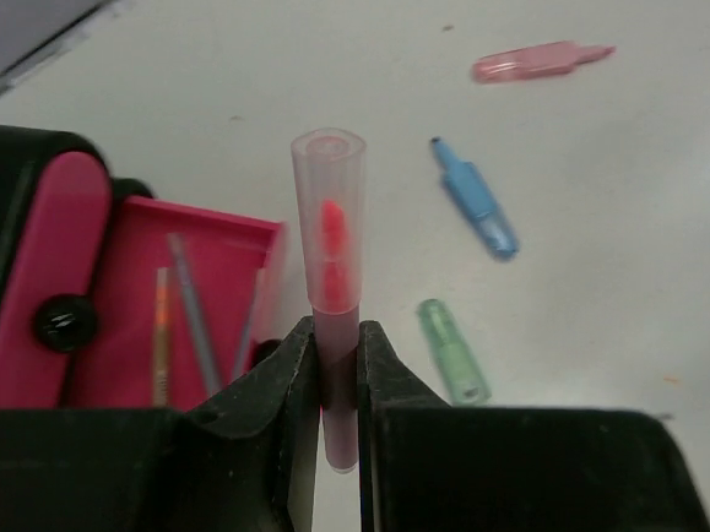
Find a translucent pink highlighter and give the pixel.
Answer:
[330,240]

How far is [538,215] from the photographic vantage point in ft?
1.259

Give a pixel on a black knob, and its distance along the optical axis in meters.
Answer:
(63,325), 0.234 meters

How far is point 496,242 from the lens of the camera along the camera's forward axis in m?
0.373

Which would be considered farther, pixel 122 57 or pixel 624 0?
pixel 122 57

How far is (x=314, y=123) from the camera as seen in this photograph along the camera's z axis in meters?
0.423

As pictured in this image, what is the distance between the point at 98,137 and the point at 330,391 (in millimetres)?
410

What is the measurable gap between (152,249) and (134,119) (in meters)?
0.182

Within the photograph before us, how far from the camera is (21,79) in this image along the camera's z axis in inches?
18.48

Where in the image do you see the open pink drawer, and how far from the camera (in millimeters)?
[228, 240], 322 millimeters

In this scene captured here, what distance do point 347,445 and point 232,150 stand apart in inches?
13.18

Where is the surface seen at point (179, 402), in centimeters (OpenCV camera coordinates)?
(-11.1, 8.7, 30.3)

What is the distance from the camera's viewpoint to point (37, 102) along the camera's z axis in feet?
1.500

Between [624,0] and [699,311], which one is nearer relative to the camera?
[699,311]

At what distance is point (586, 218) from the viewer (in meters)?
0.379

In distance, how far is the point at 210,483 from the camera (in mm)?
50

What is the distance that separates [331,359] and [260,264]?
20.0 cm

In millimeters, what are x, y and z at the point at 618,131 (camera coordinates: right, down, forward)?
(217, -110, 394)

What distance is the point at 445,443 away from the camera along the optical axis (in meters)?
0.033

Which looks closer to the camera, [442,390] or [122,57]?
[442,390]
